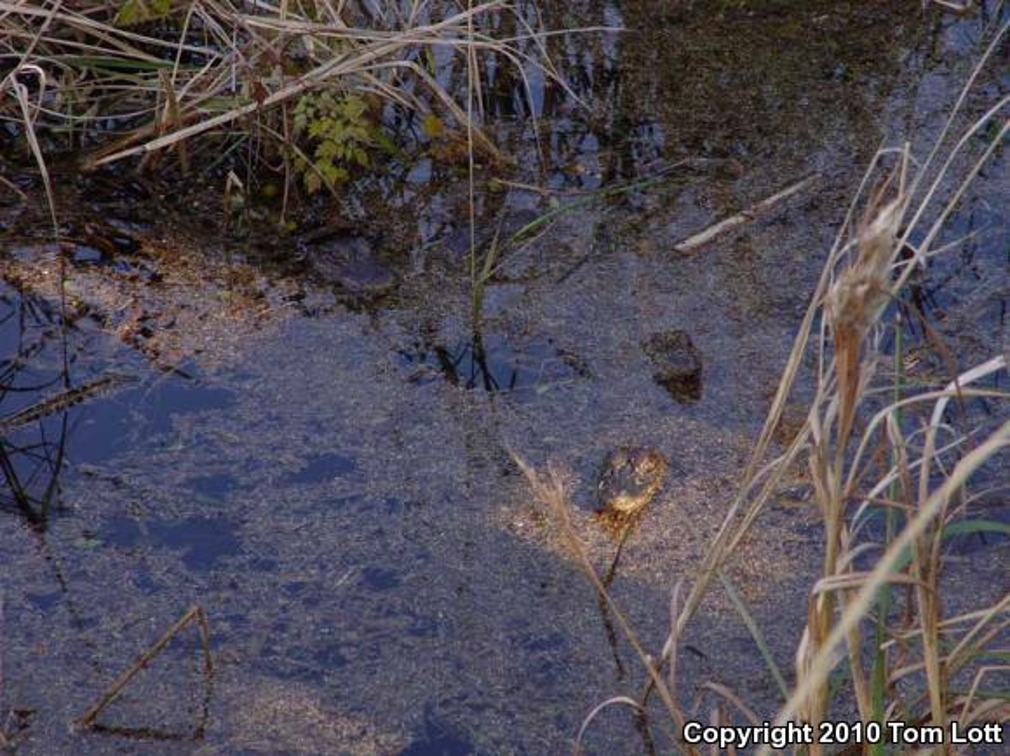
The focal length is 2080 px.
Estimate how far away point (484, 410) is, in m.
4.702
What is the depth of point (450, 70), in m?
5.924
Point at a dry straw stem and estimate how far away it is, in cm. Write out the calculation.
Position in the image: (150, 657)
Opposite edges: (75, 722), (206, 621)
Apparent span = √((206 − 75)² + (722 − 621)²) = 165 px
Physical span ≈ 32.2 cm
Distance = focal length × physical span / apparent span = 2080 × 32.2 / 165 = 405.9 cm
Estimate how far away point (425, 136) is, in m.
5.702
